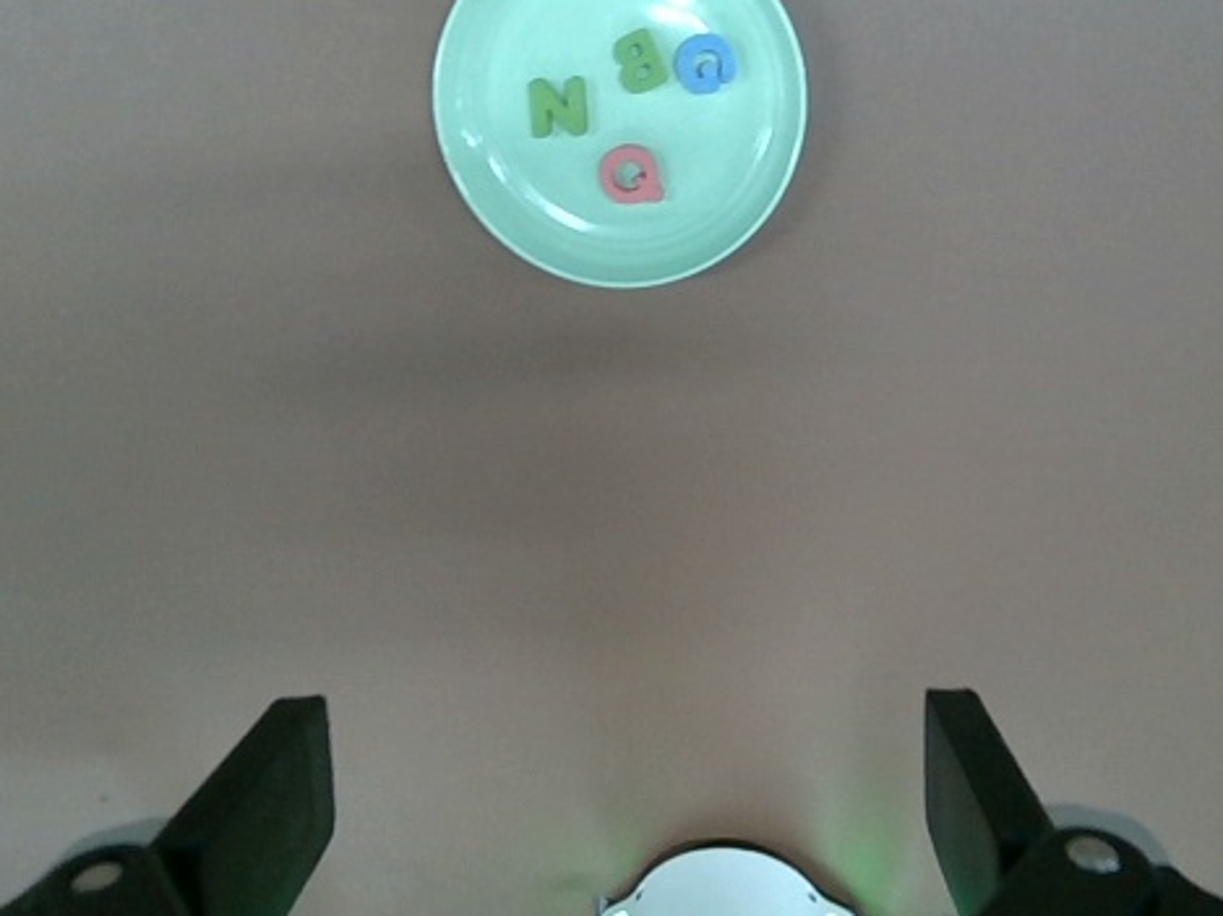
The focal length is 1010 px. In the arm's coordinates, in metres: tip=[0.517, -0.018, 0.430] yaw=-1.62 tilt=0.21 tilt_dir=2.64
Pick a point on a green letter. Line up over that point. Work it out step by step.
Green letter: at (546, 103)
Going straight down, the gripper lands at: (736, 225)
Gap right in the image ≈ -0.104 m
Gap up in the image ≈ 0.066 m
Image right, in the arm's axes = (cos(yaw), sin(yaw)) = (cos(-1.62), sin(-1.62)) = (-0.049, -0.999)
Image up, in the arm's axes = (-sin(yaw), cos(yaw)) = (0.999, -0.049)
Move = gap right * image right + gap up * image up = -0.104 * (-0.049, -0.999) + 0.066 * (0.999, -0.049) = (0.071, 0.101) m
Goal = tip + move = (0.517, -0.018) + (0.071, 0.101) = (0.588, 0.083) m
Distance to move = sqrt(0.071^2 + 0.101^2) = 0.123 m
Lined up to begin with (within 0.02 m)? 0.123 >= 0.02, so no
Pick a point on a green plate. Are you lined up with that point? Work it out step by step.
Green plate: at (616, 63)
Going straight down, the gripper lands at: (736, 225)
Gap right in the image ≈ -0.065 m
Gap up in the image ≈ 0.086 m
Image right, in the arm's axes = (cos(yaw), sin(yaw)) = (cos(-1.62), sin(-1.62)) = (-0.049, -0.999)
Image up, in the arm's axes = (-sin(yaw), cos(yaw)) = (0.999, -0.049)
Move = gap right * image right + gap up * image up = -0.065 * (-0.049, -0.999) + 0.086 * (0.999, -0.049) = (0.089, 0.061) m
Goal = tip + move = (0.517, -0.018) + (0.089, 0.061) = (0.606, 0.043) m
Distance to move = sqrt(0.089^2 + 0.061^2) = 0.108 m
Lined up (within 0.02 m)? 0.108 >= 0.02, so no
